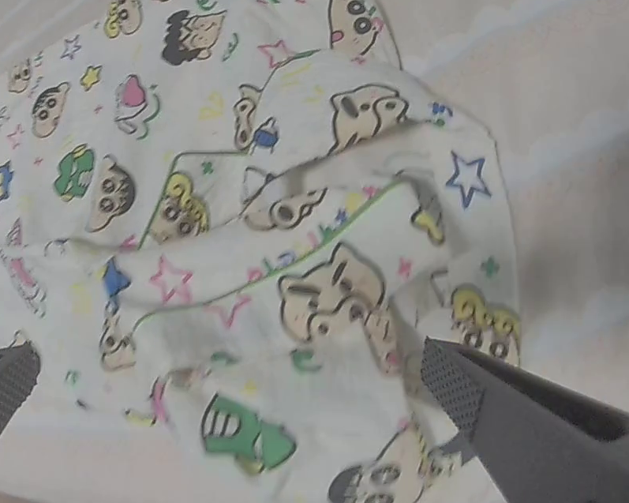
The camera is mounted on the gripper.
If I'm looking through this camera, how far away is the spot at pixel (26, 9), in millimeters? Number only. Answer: 347
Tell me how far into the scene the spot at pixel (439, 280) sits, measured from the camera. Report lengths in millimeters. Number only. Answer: 196
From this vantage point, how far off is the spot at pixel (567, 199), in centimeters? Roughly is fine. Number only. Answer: 19
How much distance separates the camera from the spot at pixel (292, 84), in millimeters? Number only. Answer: 213
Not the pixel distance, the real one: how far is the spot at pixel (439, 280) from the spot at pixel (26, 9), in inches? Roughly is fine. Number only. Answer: 20
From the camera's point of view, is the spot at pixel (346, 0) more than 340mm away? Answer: No.
